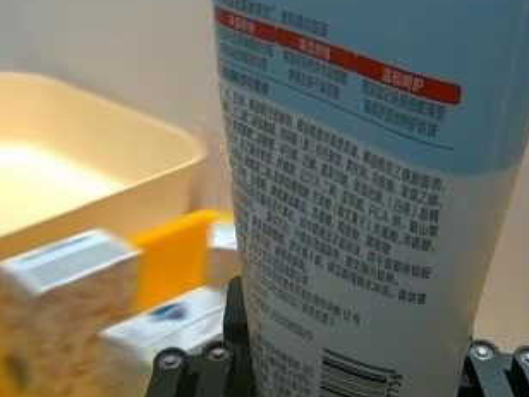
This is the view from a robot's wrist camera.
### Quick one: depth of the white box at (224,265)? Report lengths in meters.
0.365

